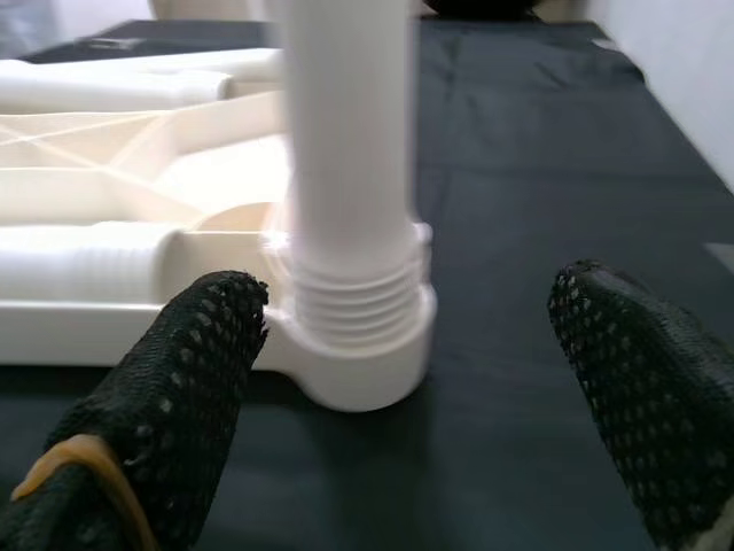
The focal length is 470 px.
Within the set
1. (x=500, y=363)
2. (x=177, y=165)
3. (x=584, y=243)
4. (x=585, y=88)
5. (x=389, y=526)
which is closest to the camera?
(x=389, y=526)

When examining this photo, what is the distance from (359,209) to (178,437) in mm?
81

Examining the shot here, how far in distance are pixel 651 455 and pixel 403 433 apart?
11.5 cm

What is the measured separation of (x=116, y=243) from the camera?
7.03 inches

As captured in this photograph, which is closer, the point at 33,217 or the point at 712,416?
the point at 712,416

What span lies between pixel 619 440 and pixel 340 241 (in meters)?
0.09

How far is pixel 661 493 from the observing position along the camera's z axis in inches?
2.59

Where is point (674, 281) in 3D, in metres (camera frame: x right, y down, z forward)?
(0.156, 0.006, 0.238)

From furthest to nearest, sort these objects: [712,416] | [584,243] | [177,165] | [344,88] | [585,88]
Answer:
1. [585,88]
2. [177,165]
3. [584,243]
4. [344,88]
5. [712,416]

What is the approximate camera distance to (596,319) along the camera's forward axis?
8.1 centimetres

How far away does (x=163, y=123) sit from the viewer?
0.35 metres

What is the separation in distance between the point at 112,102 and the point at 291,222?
0.32m

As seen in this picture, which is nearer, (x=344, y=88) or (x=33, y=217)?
(x=344, y=88)

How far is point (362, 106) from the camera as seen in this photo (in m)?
0.11

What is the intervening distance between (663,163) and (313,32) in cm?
33.1

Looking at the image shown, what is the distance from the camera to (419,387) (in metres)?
0.19

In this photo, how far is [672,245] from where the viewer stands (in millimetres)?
264

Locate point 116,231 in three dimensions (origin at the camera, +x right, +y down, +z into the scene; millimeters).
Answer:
(-99, -16, 184)

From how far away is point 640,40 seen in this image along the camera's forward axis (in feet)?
1.74

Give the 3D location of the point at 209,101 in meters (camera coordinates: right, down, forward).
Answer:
(-0.123, -0.132, 0.364)

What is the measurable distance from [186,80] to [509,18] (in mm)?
698

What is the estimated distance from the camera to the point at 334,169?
0.407 feet

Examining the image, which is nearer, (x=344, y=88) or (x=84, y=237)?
(x=344, y=88)
